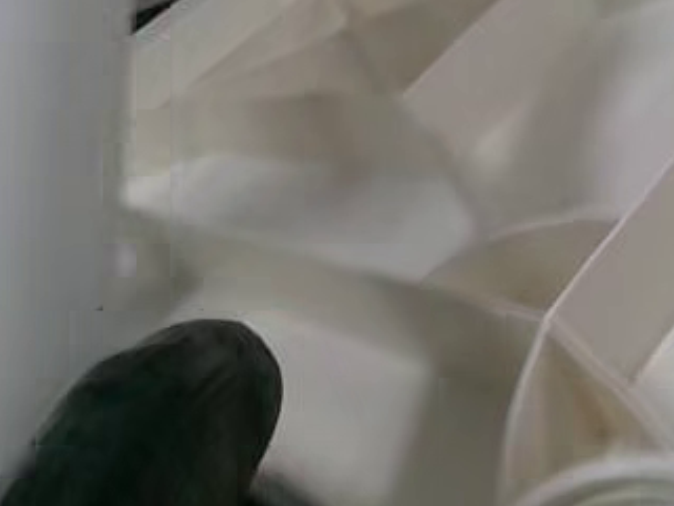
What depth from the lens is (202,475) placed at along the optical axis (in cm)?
7.8

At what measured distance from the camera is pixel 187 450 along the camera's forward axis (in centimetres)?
7.6

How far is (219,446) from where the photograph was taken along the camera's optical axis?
82 mm

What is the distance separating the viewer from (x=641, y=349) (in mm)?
149

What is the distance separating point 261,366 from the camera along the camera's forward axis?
9.8 centimetres

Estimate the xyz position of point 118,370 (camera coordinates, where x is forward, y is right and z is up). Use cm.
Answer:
(8.3, -2.0, -1.1)

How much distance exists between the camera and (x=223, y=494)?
83 mm

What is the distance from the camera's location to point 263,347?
10.3cm

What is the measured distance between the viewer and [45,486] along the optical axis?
0.216 ft

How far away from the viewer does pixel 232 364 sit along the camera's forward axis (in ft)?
0.299

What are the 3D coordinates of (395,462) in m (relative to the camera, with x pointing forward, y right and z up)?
(0.173, 0.012, -0.043)
